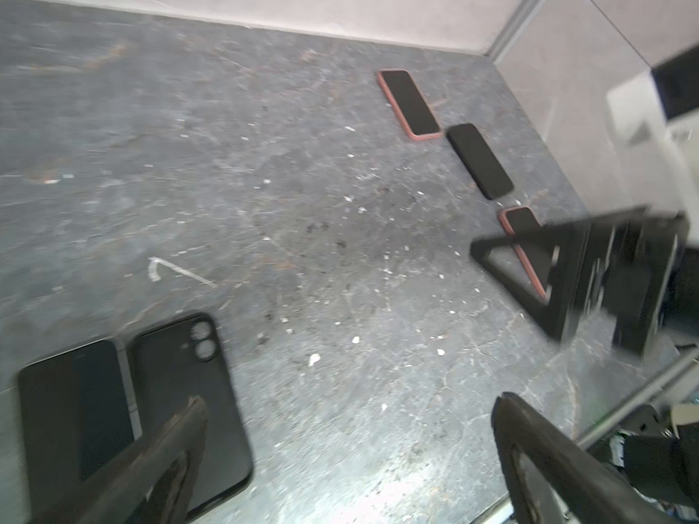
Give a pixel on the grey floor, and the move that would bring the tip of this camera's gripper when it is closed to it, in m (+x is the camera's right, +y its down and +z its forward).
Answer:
[295,204], offset (-0.070, -0.119, 0.286)

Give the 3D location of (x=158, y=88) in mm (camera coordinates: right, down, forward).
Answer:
(-254, -217, 385)

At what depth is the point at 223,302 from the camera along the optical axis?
31.1 cm

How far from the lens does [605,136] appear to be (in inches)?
23.68

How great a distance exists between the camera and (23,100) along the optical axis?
0.325 meters

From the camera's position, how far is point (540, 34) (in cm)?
66.1

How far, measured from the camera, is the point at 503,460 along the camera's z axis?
0.308ft

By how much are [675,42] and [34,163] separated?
0.949 meters

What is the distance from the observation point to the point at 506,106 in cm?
65.4

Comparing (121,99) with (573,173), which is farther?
(573,173)

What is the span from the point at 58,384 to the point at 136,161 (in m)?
0.224

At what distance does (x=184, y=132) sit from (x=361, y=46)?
0.387 metres

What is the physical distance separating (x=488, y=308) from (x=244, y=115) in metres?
0.432

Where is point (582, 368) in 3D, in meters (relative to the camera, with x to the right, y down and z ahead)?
(0.340, 0.146, 0.433)

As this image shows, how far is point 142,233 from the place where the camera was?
31.1cm

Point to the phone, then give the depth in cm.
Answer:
[73, 409], 24.2 cm

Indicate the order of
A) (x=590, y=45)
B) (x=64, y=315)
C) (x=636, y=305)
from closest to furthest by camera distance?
1. (x=636, y=305)
2. (x=64, y=315)
3. (x=590, y=45)

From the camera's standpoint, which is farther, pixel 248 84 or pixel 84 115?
pixel 248 84

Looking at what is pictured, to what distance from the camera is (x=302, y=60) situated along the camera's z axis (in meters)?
0.493

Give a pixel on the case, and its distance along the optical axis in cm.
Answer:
(191, 385), 27.4 cm
